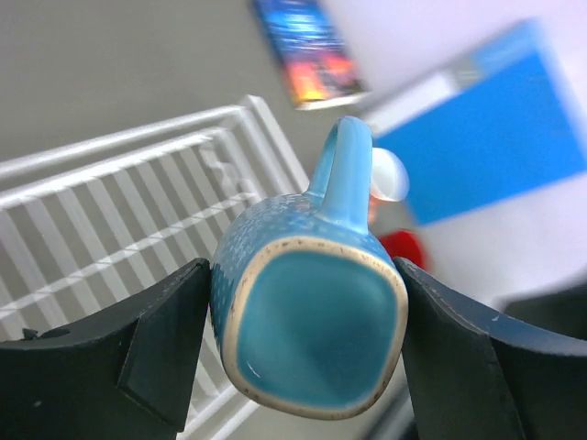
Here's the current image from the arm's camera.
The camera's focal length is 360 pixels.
> Estimate the camera's range to pixel <180, 301>. Give it in metres. Just the number.
0.110
> Would you say pixel <566, 143> or pixel <366, 285> is farther from the camera?
pixel <566, 143>
> How much distance separates the camera from pixel <185, 155> in metres? Just the number.
0.462
